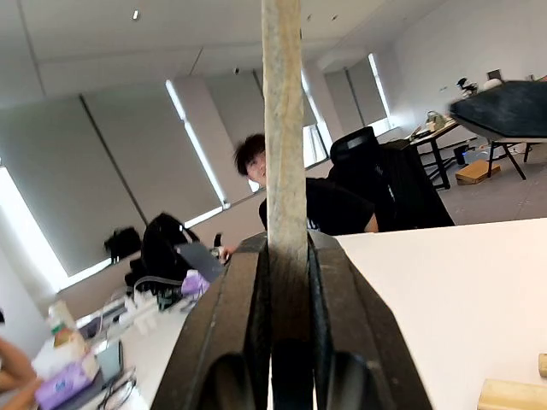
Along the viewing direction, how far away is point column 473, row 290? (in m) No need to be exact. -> I'd say 0.44 m.
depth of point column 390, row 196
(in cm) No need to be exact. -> Estimated at 124 cm.
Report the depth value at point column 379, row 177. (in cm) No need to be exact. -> 127 cm from the camera.
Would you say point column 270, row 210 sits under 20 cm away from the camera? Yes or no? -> Yes
